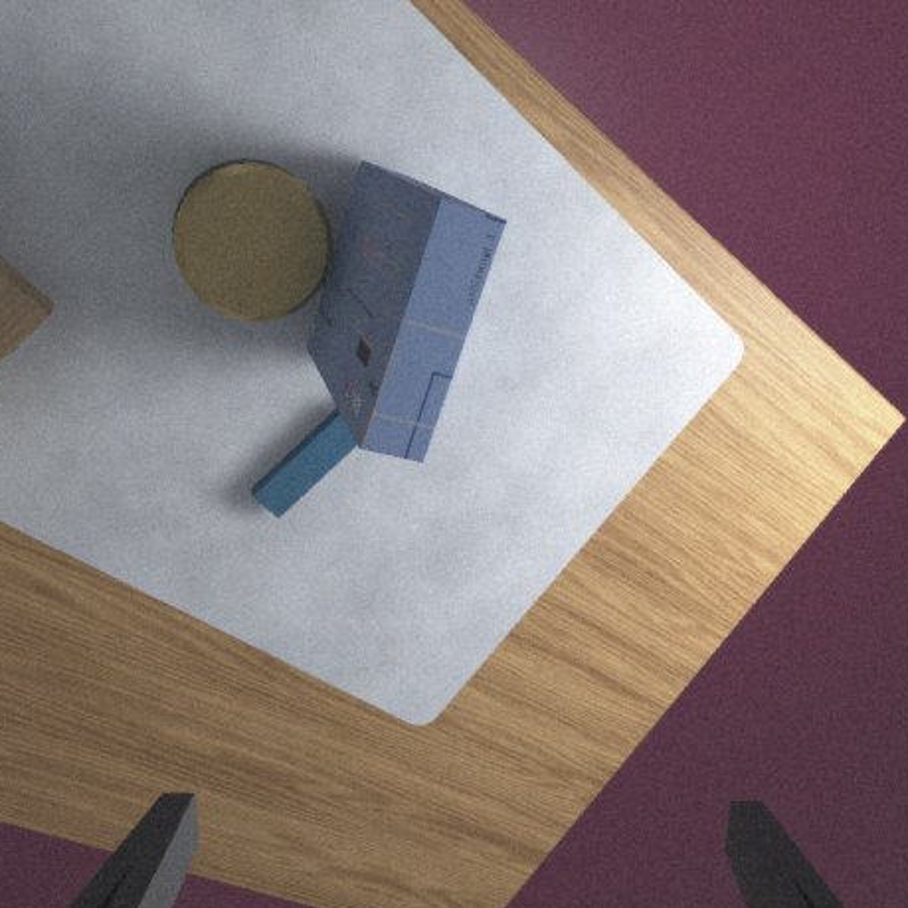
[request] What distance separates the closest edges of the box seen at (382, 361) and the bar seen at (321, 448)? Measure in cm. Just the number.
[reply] 2.5
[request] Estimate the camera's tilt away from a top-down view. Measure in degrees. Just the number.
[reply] 28
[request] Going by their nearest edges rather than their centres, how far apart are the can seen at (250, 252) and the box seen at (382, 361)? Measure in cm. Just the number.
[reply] 0.6
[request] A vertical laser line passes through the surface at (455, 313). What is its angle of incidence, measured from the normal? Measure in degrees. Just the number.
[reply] 0
